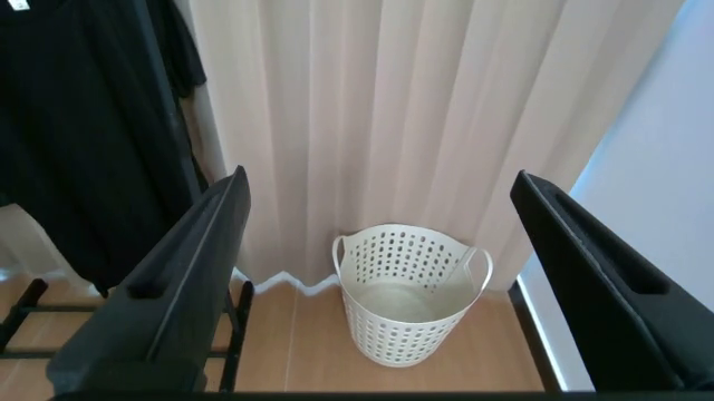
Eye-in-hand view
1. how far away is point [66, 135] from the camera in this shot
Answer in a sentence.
Point [66, 135] lies at roughly 75.2 cm from the camera.
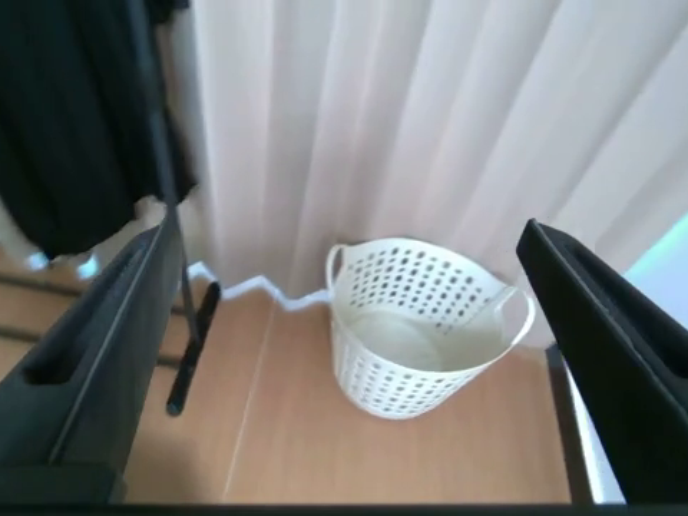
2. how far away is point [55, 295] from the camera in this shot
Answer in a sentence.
Point [55, 295] lies at roughly 126.3 cm from the camera.
